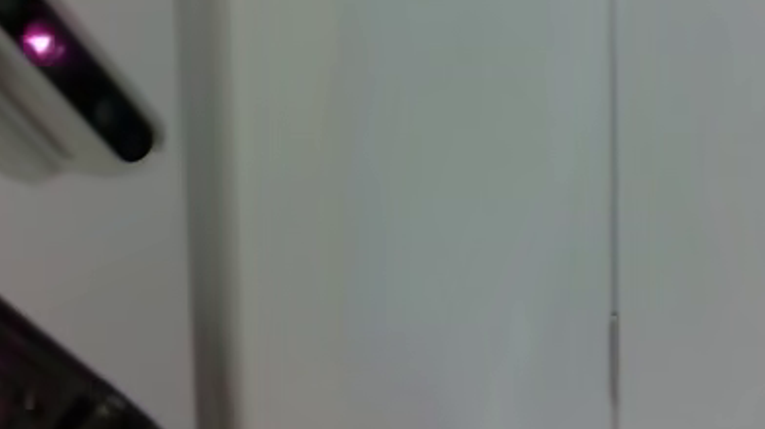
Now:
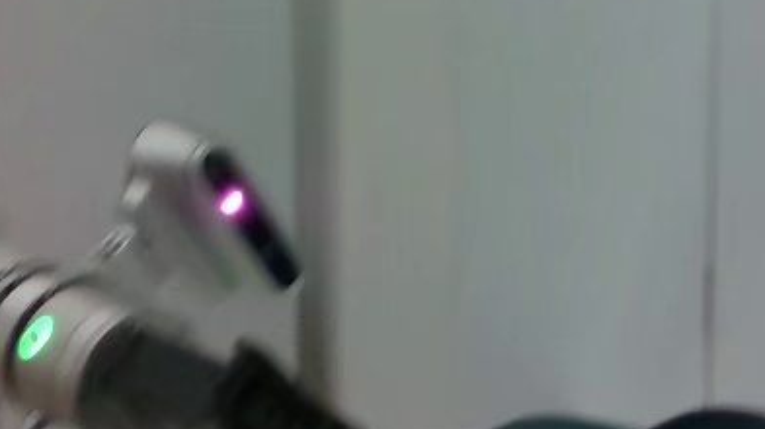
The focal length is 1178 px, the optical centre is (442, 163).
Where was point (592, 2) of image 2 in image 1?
[477, 29]
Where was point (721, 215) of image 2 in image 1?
[627, 295]
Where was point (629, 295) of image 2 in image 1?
[528, 381]
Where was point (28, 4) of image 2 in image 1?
out of view
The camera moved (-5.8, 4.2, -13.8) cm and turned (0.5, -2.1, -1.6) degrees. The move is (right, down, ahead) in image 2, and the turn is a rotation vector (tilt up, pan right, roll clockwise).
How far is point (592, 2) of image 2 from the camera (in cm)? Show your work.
Match in image 1: (477, 29)
Lens distortion: small
Corrected for the turn = (477, 29) rotated by (-0.5, 2.1, 1.6) degrees = (524, 41)
Shift in x = 524 - 592 = -68 px
Pixels from centre = 524 - 442 = 82 px
Depth = (focal length * move right - pixels from centre * move ahead) / shift = (1178 * (-5.8) - 82 * (-13.8)) / (-68) = (-6832.4 - (-1131.6)) / (-68) = -5700.8 / (-68) = 83.8 cm
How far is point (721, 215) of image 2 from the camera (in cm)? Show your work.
Match in image 1: (627, 295)
Lens distortion: small
Corrected for the turn = (627, 295) rotated by (-0.5, 2.1, 1.6) degrees = (668, 312)
Shift in y = 312 - 215 = 97 px
Pixels from centre = 312 - 163 = 149 px
Depth = (focal length * move down - pixels from centre * move ahead) / shift = (1178 * 4.2 - 149 * (-13.8)) / 97 = (4947.6 - (-2056.2)) / 97 = 7003.8 / 97 = 72.2 cm
